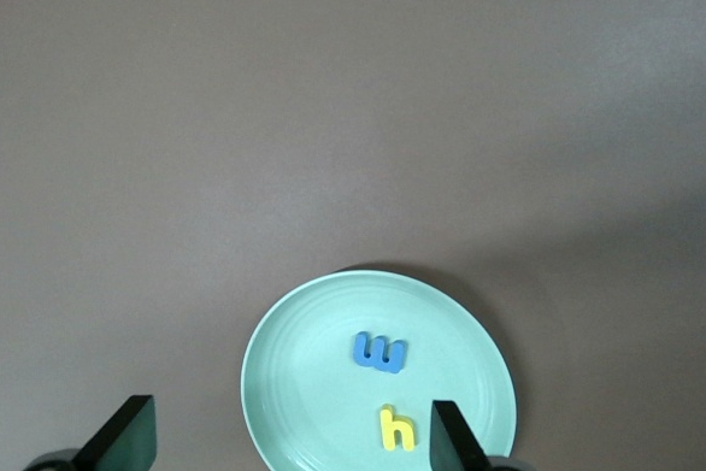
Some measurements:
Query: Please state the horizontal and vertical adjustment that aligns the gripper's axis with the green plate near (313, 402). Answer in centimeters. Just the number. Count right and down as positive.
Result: [0.2, 8.1]
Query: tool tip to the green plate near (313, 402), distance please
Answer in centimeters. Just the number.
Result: 21.7
